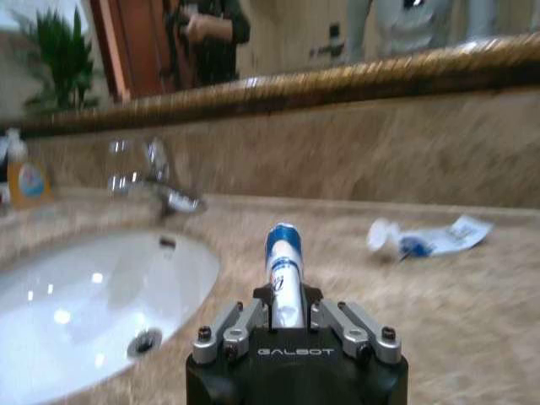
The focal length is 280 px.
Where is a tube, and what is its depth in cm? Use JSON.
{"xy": [283, 270], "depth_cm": 21.7}
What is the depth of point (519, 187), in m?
0.383
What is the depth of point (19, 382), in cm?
27.3
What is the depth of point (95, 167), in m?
0.784
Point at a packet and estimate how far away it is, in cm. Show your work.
Location: (430, 235)
Opposite edges: (366, 239), (486, 235)
Size in pixels = √((486 - 366)² + (239 - 235)²) = 120 px
Real size ≈ 15.0 cm
Depth = focal length · real size / size in pixels = 280 · 15.0 / 120 = 35.0 cm
